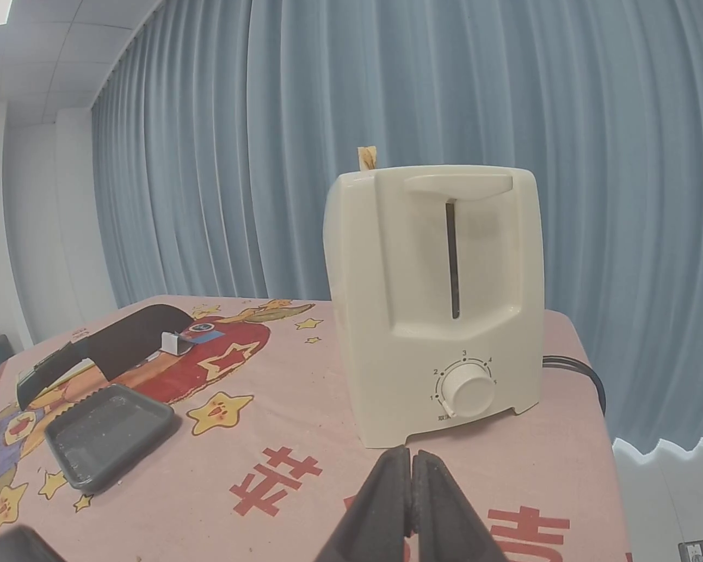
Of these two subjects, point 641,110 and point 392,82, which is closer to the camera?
point 641,110

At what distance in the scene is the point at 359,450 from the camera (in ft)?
0.53

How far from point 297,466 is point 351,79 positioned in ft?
3.62

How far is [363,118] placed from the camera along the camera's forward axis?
2.964 ft

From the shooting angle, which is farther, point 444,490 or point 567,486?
point 567,486

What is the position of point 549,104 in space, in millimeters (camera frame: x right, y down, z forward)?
(534, -530, 614)

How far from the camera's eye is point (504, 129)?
674 millimetres

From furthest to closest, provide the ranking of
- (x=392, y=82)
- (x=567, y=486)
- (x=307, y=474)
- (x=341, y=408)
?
(x=392, y=82) > (x=341, y=408) > (x=307, y=474) > (x=567, y=486)

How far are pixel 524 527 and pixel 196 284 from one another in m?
1.94

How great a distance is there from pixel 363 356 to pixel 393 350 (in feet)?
0.05

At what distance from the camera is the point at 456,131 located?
757 millimetres

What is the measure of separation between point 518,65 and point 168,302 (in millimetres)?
1193

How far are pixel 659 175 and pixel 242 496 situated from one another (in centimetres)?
102.7

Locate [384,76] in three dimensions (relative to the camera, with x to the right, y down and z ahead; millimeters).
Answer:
(79, -670, 817)

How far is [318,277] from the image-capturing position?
1.17m

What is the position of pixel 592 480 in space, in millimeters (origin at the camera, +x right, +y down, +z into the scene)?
(121, 105, 90)

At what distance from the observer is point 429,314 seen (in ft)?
0.46

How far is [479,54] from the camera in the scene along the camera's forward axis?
67.6cm

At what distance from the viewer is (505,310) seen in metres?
0.14

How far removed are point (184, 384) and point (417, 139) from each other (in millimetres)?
858

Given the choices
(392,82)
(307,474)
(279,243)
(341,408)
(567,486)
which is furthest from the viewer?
(279,243)

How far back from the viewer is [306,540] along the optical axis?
4.16 inches

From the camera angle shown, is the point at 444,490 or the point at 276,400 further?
the point at 276,400
